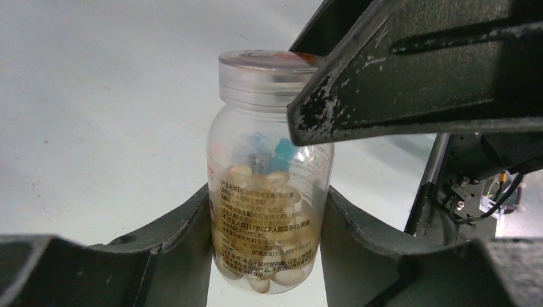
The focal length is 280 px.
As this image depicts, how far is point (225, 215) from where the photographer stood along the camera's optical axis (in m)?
0.10

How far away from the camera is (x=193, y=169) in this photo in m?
0.36

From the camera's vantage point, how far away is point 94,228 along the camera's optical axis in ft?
1.01

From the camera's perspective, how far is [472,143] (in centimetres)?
42.9

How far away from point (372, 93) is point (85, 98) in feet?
1.38

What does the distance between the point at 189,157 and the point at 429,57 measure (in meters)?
0.34

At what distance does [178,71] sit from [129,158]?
6.33 inches

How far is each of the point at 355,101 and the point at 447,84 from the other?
25mm

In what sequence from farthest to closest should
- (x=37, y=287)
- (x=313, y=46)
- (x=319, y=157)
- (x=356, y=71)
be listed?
(x=313, y=46) → (x=319, y=157) → (x=356, y=71) → (x=37, y=287)

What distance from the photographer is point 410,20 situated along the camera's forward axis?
67 millimetres

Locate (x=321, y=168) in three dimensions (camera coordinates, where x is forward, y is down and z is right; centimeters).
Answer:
(10.1, 0.5, 1.8)

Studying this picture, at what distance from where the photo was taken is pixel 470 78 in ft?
0.24

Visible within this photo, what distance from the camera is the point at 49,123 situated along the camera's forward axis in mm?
350

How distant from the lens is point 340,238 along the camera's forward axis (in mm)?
95

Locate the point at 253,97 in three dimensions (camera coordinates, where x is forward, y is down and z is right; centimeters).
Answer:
(8.5, -1.7, -0.6)

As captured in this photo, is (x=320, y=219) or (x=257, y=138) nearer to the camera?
(x=257, y=138)

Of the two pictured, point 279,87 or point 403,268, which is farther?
point 279,87
